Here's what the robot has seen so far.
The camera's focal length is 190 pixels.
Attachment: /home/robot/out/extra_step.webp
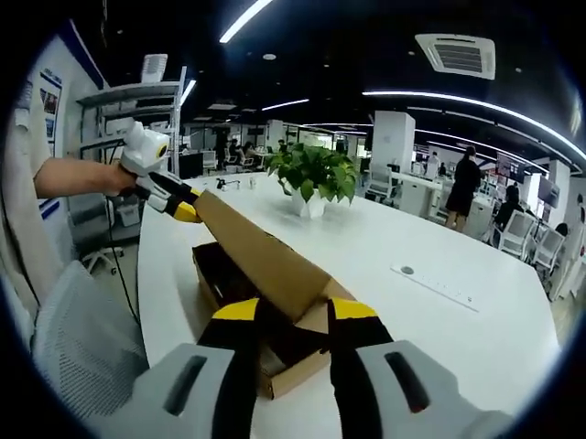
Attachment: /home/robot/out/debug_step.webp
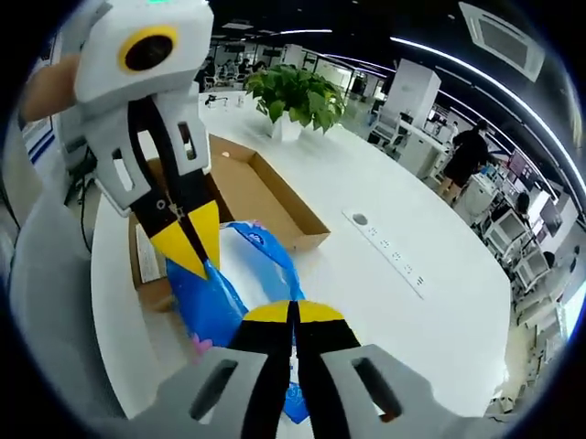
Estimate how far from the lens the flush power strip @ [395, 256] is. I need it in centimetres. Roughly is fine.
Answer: Approx. 39 centimetres.
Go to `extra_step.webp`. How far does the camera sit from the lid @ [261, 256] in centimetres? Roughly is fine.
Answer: Approx. 14 centimetres.
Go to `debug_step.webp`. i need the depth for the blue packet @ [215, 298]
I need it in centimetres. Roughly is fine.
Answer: Approx. 11 centimetres.
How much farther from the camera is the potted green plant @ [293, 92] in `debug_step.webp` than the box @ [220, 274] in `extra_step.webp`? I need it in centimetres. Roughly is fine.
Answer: 15 centimetres.
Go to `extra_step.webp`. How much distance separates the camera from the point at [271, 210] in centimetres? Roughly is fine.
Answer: Approx. 84 centimetres.
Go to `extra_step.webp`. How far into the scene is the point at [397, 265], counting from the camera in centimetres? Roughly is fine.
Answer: Approx. 48 centimetres.
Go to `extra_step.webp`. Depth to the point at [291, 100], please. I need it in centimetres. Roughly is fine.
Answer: Approx. 497 centimetres.
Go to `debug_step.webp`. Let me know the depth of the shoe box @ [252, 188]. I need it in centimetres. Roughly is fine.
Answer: Approx. 39 centimetres.
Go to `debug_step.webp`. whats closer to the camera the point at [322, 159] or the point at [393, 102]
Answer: The point at [322, 159].
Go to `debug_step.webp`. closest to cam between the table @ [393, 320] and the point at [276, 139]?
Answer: The table @ [393, 320].
